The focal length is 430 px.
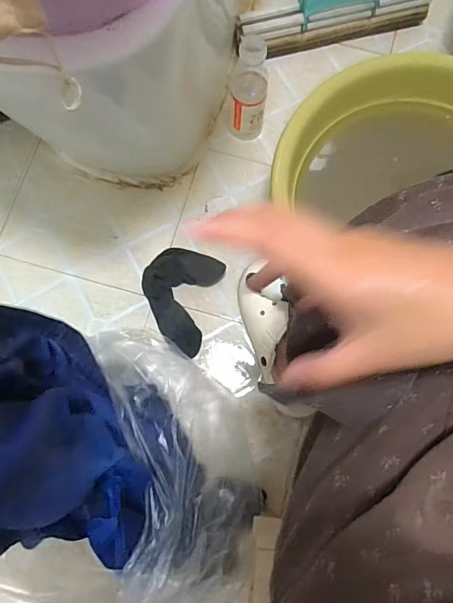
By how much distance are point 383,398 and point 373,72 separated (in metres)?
0.62

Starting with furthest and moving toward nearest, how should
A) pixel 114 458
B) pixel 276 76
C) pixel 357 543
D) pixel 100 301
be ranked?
pixel 276 76, pixel 100 301, pixel 114 458, pixel 357 543

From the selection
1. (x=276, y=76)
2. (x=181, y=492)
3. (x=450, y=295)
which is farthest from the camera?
(x=276, y=76)

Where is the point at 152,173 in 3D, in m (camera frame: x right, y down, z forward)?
(-0.135, -0.234, 0.792)

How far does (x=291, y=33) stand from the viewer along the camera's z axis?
827 mm

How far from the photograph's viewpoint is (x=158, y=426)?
62.7 cm

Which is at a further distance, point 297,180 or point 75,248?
point 75,248

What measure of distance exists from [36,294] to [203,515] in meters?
0.45

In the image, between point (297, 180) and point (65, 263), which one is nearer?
point (297, 180)

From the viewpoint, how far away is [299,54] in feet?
2.87

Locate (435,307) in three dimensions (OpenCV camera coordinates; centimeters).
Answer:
(10.3, 0.3, 21.3)

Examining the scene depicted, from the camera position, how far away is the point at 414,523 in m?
0.27

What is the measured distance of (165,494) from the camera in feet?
1.88

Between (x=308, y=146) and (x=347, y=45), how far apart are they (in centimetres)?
34.2

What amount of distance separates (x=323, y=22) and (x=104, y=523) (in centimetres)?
89.0

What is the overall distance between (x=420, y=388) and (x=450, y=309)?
89 mm

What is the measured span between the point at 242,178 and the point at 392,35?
1.446ft

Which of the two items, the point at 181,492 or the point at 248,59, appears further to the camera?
the point at 248,59

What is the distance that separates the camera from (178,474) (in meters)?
0.60

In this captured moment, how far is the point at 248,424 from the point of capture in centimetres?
71.9

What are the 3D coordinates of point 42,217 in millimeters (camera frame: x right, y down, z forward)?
(-335, -154, 794)

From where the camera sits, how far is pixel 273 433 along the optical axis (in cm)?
72.6

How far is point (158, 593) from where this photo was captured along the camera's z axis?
493 mm
